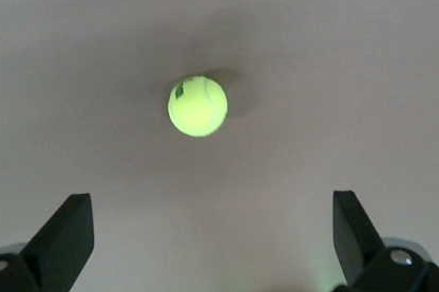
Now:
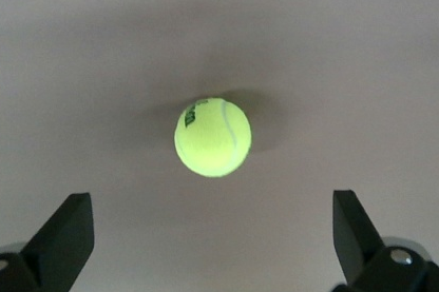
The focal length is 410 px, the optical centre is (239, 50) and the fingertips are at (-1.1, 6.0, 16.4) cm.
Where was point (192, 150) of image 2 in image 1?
[181, 116]
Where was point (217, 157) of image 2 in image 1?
[201, 122]
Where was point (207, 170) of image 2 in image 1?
[193, 131]
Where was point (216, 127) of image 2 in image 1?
[199, 99]
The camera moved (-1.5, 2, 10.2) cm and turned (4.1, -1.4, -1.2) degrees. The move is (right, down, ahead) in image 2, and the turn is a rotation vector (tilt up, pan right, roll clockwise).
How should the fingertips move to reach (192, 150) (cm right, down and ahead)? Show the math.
In image 1: (181, 116)
Lens distortion: small
Corrected for the turn = (181, 116) rotated by (-4.1, 1.4, 1.2) degrees = (189, 145)
Shift in y = 145 - 150 = -5 px, too small to triangulate
Depth by eye ~ 33.2 cm
Right of the camera = (x - centre x) * depth / focal length = (192 - 239) * 33.2 / 410 = -3.8 cm
Down from the camera = (y - centre y) * depth / focal length = (150 - 50) * 33.2 / 410 = 8.1 cm
Offset = (right, down, depth) - fingertips = (-3.8, 8.1, 33.2) - (-1.1, 6.0, 16.4) = (-2.7, 2.1, 16.8) cm
Would the fingertips close on that exact spot? no
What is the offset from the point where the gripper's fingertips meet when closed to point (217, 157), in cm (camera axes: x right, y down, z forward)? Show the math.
In image 1: (201, 122)
Lens distortion: small
Corrected for the turn = (201, 122) rotated by (-4.1, 1.4, 1.2) degrees = (209, 152)
Shift in x = 209 - 217 = -8 px, too small to triangulate
Depth by eye ~ 32.9 cm
Right of the camera = (x - centre x) * depth / focal length = (217 - 239) * 32.9 / 410 = -1.8 cm
Down from the camera = (y - centre y) * depth / focal length = (157 - 50) * 32.9 / 410 = 8.6 cm
Offset = (right, down, depth) - fingertips = (-1.8, 8.6, 32.9) - (-1.1, 6.0, 16.4) = (-0.7, 2.6, 16.5) cm
Would the fingertips close on that exact spot? no
